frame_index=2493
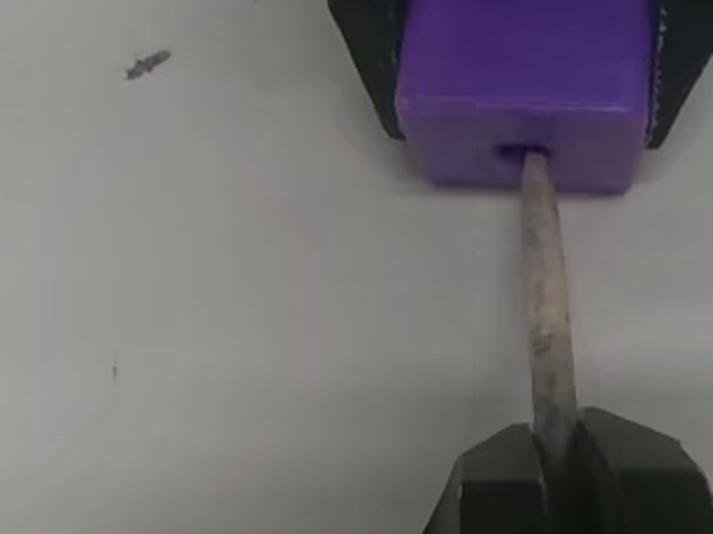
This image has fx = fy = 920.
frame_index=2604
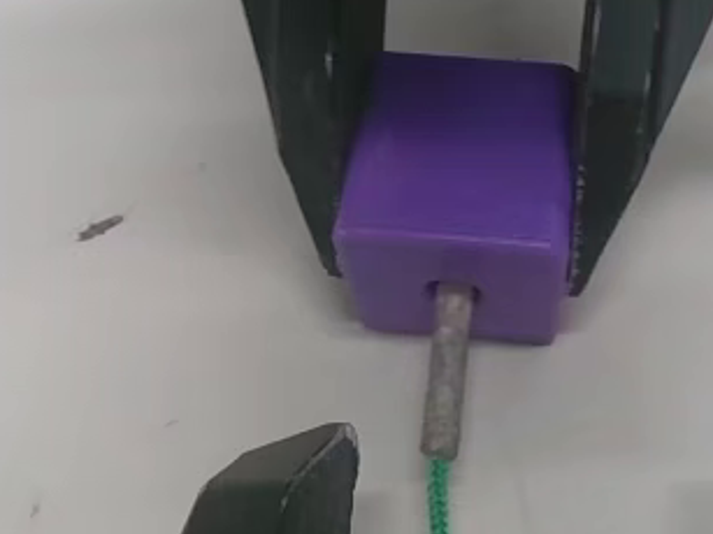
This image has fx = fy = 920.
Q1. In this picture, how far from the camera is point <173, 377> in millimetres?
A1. 138 mm.

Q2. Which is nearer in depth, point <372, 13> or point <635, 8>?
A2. Point <635, 8>.

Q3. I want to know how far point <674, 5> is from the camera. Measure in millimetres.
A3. 103 mm.

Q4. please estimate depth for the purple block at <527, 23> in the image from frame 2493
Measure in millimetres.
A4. 109 mm.

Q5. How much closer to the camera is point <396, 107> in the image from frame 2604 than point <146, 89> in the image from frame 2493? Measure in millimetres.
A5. 23 mm.

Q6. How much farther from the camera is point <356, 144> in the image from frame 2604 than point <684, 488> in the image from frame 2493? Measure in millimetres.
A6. 54 mm.

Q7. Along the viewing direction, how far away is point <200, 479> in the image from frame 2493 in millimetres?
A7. 126 mm.

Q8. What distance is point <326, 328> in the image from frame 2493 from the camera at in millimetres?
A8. 128 mm.

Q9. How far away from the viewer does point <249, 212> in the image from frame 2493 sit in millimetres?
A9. 137 mm.

